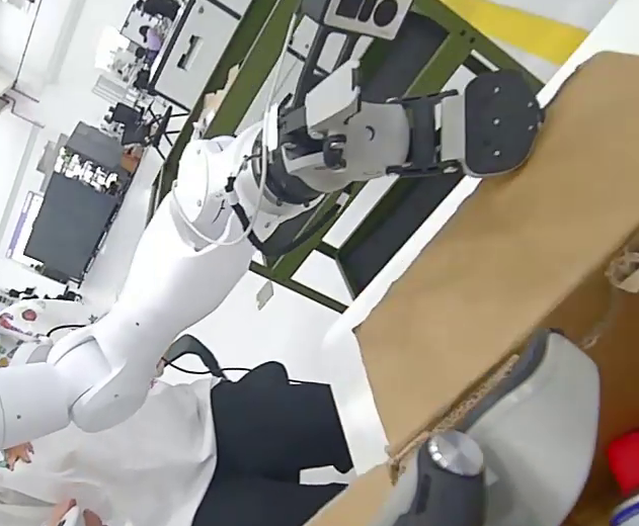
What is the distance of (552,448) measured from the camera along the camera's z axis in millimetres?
80

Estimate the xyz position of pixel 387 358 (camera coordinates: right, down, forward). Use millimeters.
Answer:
(39, 61, 315)

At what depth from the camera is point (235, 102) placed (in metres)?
0.98

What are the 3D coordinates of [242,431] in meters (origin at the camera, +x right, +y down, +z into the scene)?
(-0.140, 0.303, 0.833)

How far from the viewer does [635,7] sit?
1.591 ft

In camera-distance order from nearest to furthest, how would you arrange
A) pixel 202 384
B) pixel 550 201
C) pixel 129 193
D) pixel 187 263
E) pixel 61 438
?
pixel 550 201, pixel 187 263, pixel 61 438, pixel 202 384, pixel 129 193

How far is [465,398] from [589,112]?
0.16 meters

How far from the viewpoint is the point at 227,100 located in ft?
3.20

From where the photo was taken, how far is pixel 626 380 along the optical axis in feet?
0.92

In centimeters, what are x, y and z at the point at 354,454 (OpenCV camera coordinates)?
(3.6, 20.9, 52.6)

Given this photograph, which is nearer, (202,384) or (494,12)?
(202,384)

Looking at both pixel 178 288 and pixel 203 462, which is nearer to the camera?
pixel 178 288

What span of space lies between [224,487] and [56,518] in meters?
0.29

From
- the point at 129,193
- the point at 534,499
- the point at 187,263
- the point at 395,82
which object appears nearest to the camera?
the point at 534,499

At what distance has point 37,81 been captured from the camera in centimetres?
592.0

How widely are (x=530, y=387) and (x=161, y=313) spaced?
42.8 cm

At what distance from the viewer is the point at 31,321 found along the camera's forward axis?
0.80 metres

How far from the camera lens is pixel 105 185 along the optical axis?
182.55 inches

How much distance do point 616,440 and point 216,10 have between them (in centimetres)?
160.1

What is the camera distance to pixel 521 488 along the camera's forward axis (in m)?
0.08

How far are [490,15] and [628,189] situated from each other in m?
1.79

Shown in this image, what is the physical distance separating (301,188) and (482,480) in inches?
11.91

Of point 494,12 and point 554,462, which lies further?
point 494,12
